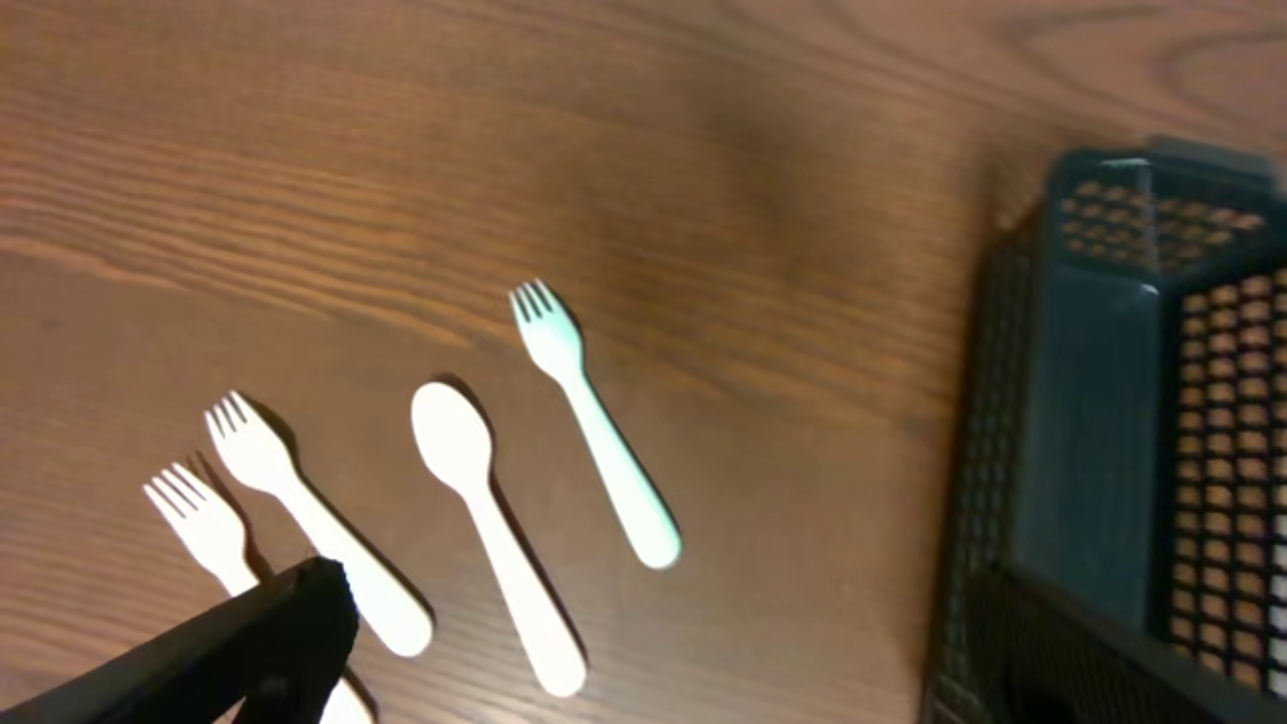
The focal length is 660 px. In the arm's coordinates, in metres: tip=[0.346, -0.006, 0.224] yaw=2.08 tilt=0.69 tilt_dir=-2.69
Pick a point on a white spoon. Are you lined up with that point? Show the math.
White spoon: at (453, 439)
Spot straight below the gripper: (622, 542)
Offset right in the picture ~ -0.084 m
Offset up in the picture ~ 0.048 m
Picture right, in the arm's axes = (cos(yaw), sin(yaw)) = (cos(2.08), sin(2.08)) = (-0.487, 0.873)
Picture up, in the arm's axes = (-sin(yaw), cos(yaw)) = (-0.873, -0.487)
Move = offset right * picture right + offset up * picture up = -0.084 * (-0.487, 0.873) + 0.048 * (-0.873, -0.487) = (-0.001, -0.097) m
Target = tip + move = (0.346, -0.006) + (-0.001, -0.097) = (0.345, -0.103) m
Length of the move = sqrt((-0.001)**2 + (-0.097)**2) = 0.097 m
Lined up (within 0.02 m)? 0.097 >= 0.02, so no
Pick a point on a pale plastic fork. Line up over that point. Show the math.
Pale plastic fork: at (547, 328)
Spot straight below the gripper: (622, 542)
Offset right in the picture ~ -0.040 m
Offset up in the picture ~ 0.105 m
Picture right, in the arm's axes = (cos(yaw), sin(yaw)) = (cos(2.08), sin(2.08)) = (-0.487, 0.873)
Picture up, in the arm's axes = (-sin(yaw), cos(yaw)) = (-0.873, -0.487)
Move = offset right * picture right + offset up * picture up = -0.040 * (-0.487, 0.873) + 0.105 * (-0.873, -0.487) = (-0.072, -0.086) m
Target = tip + move = (0.346, -0.006) + (-0.072, -0.086) = (0.274, -0.092) m
Length of the move = sqrt((-0.072)**2 + (-0.086)**2) = 0.112 m
Already lined up (within 0.02 m)? 0.112 >= 0.02, so no
